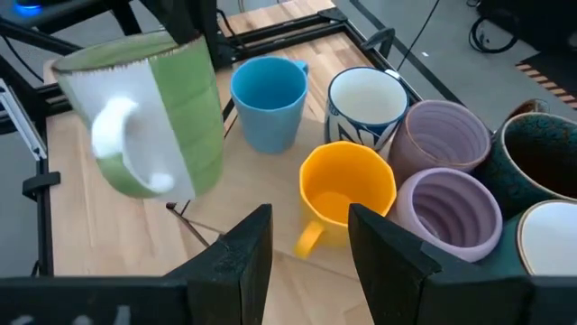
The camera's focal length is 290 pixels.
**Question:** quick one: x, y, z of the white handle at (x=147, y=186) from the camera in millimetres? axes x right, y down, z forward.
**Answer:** (-76, 12, 161)

